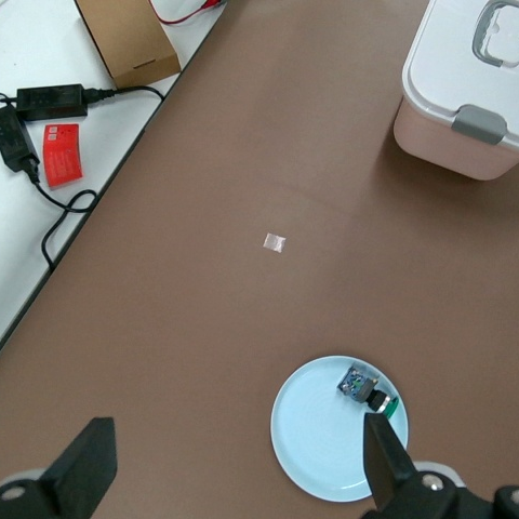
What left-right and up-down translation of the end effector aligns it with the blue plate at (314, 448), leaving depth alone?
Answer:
Right 71 millimetres, down 221 millimetres
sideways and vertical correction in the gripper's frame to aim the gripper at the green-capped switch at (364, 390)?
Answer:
Right 138 millimetres, down 141 millimetres
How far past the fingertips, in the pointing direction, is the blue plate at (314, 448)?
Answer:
382 millimetres
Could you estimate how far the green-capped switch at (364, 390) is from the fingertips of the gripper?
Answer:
430 millimetres
